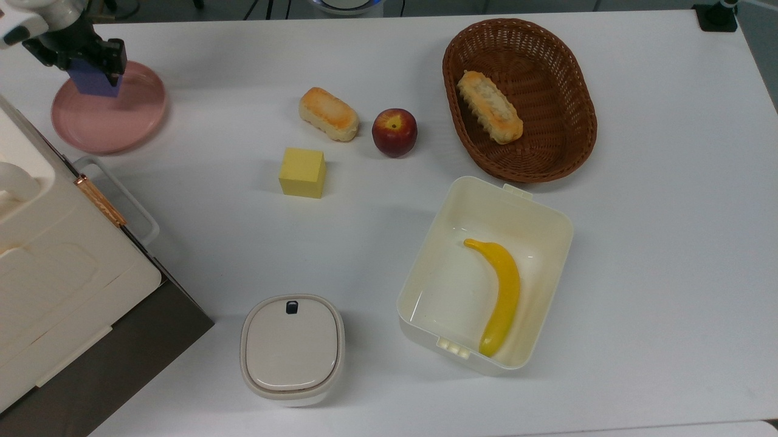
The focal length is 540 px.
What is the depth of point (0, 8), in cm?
68.3
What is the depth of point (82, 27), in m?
0.76
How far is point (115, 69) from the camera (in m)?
0.86
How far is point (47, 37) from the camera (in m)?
0.74
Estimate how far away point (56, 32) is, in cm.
73.4
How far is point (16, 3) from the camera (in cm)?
67.0
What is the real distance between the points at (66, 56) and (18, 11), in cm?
12.8
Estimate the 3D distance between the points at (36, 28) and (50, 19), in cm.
2.2
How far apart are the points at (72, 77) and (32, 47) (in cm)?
8.2
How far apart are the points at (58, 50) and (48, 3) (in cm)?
10.0
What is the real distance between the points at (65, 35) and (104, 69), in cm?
10.8
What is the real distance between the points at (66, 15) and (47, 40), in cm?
6.4
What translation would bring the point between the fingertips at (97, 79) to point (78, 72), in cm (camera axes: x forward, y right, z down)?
-1.0, -2.6, -0.8
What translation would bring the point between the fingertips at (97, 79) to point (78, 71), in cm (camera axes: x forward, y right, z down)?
-1.0, -2.6, -0.9
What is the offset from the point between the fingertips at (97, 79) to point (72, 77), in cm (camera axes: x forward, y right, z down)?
-2.2, -2.9, 0.3
